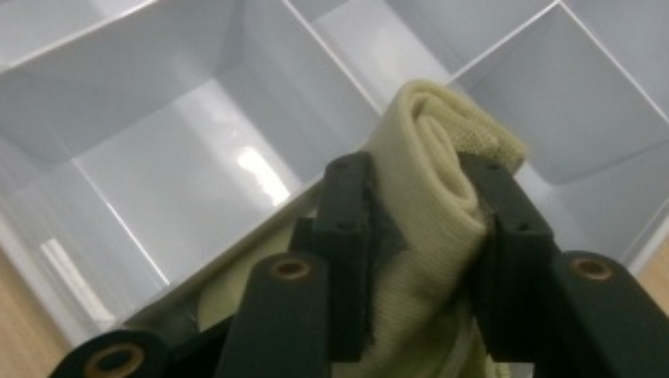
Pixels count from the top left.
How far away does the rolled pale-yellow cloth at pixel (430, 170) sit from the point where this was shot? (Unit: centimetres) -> 8.4 cm
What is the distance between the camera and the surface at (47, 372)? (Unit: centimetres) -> 14.5 cm
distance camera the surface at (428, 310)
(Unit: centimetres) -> 8.4 cm
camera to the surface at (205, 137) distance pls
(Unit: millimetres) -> 169 mm
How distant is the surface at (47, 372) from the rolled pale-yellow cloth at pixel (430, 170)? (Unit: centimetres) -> 12.9 cm
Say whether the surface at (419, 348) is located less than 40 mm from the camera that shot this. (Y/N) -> N
